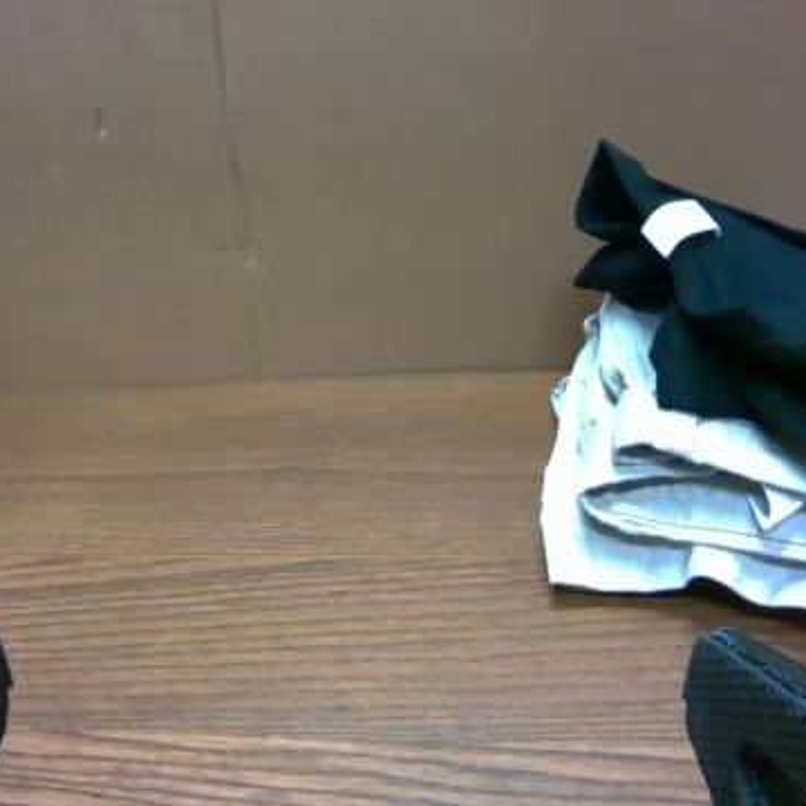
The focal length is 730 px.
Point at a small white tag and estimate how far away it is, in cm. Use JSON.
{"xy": [677, 220], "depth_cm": 36.6}
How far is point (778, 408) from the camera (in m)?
0.311
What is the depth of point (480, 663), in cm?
33.6
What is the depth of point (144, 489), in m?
0.497
